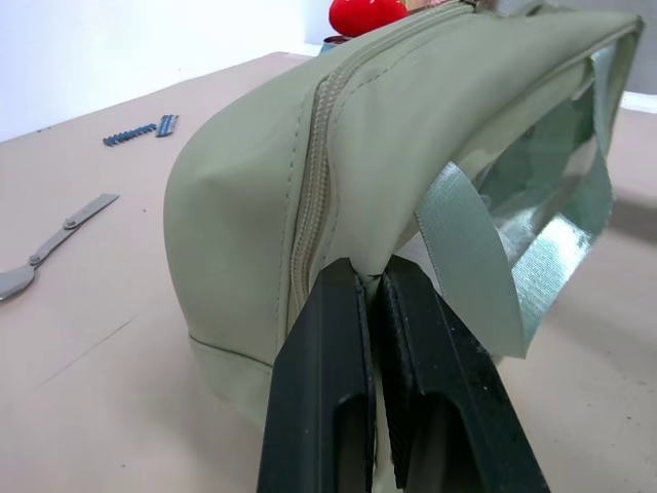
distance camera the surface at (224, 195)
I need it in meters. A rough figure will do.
about 0.12 m
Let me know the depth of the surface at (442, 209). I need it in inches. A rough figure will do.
about 4 in
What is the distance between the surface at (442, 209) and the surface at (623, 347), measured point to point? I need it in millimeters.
about 202 mm
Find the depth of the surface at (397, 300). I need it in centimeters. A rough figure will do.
about 7 cm
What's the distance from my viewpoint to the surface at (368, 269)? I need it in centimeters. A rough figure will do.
about 9 cm
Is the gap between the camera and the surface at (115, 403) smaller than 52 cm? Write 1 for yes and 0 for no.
1
